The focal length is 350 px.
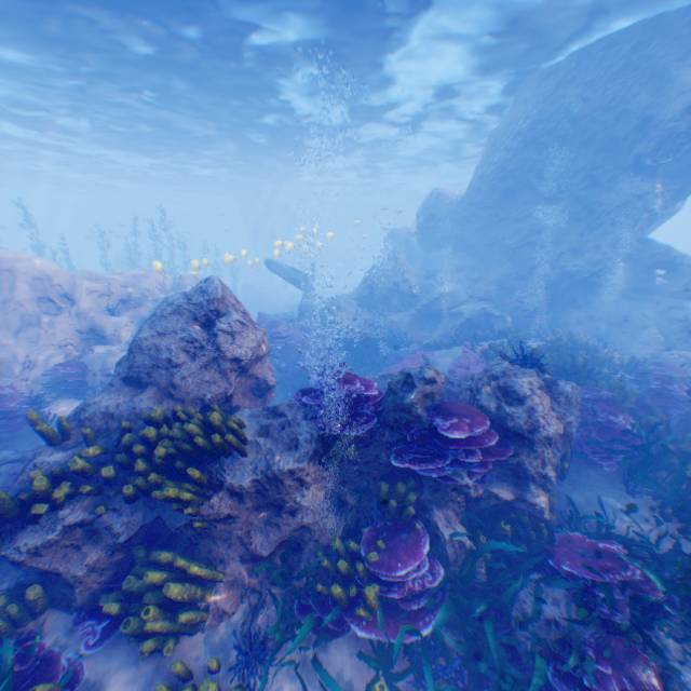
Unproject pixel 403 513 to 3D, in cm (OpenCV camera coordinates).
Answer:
(86, 249, 513)

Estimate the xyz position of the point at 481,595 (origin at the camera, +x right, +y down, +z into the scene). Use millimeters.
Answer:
(1992, 3674, 5078)

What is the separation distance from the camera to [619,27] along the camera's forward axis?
40.5 feet

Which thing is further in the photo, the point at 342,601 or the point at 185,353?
the point at 185,353

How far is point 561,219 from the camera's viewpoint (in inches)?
627

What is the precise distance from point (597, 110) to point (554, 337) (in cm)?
938

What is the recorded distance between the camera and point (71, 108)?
1950 cm

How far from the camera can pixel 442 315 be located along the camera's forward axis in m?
17.3

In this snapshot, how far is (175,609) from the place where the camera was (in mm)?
4609

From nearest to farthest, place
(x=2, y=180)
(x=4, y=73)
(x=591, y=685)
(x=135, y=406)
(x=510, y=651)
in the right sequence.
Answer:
(x=591, y=685)
(x=510, y=651)
(x=135, y=406)
(x=4, y=73)
(x=2, y=180)

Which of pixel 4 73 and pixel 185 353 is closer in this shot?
pixel 185 353

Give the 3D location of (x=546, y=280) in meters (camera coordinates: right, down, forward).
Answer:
(9.31, -3.02, 15.97)

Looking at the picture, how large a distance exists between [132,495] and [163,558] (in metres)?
0.93

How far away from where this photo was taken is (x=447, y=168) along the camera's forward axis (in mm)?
36375

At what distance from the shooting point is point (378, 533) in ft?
16.7

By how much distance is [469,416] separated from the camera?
5.18 meters

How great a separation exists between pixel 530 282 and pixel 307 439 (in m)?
15.7

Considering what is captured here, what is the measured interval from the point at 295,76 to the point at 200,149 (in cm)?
1613

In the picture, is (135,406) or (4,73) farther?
(4,73)

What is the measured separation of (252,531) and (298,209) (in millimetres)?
48179

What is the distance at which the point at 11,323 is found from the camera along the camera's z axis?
1022 centimetres

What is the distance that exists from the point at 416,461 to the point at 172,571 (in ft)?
11.7

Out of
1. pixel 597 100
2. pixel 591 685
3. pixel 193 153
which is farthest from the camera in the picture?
pixel 193 153
